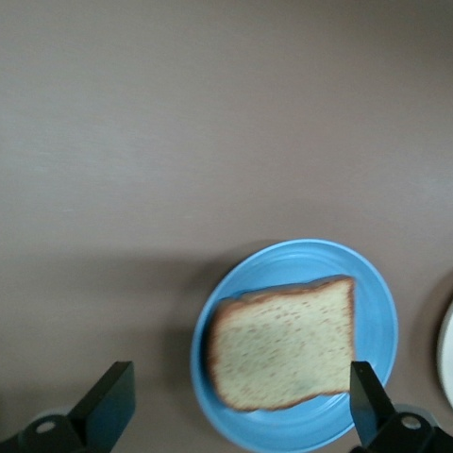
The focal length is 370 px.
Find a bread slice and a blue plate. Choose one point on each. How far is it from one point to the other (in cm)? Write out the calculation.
Bread slice: at (280, 351), depth ≈ 32.7 cm
Blue plate: at (310, 425), depth ≈ 35.5 cm
Gap across the image ≈ 8.8 cm
Depth gap = 35.5 − 32.7 = 2.8 cm
Total distance = √(gap across the image² + depth gap²) = √(8.8² + 2.8²) = 9.2 cm
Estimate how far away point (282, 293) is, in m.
0.331
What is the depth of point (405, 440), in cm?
9.6
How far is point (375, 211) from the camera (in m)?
0.375
